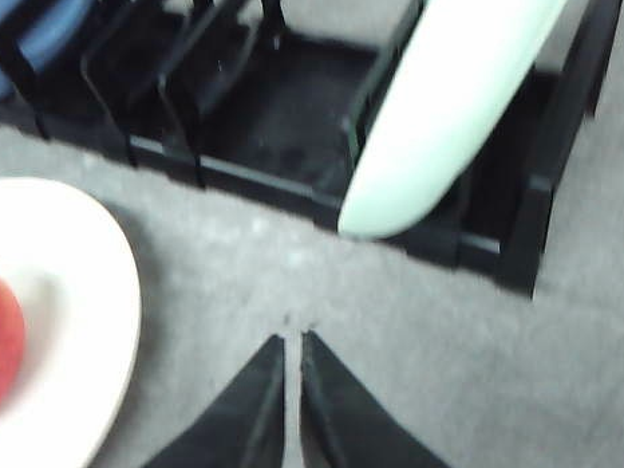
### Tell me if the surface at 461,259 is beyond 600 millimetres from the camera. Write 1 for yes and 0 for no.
0

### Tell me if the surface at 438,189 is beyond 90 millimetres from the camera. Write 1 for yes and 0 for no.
1

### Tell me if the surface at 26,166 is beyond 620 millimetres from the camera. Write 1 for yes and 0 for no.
0

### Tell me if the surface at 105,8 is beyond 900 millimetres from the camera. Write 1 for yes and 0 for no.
0

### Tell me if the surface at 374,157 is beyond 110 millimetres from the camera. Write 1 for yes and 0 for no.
1

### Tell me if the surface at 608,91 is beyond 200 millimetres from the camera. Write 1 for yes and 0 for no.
1

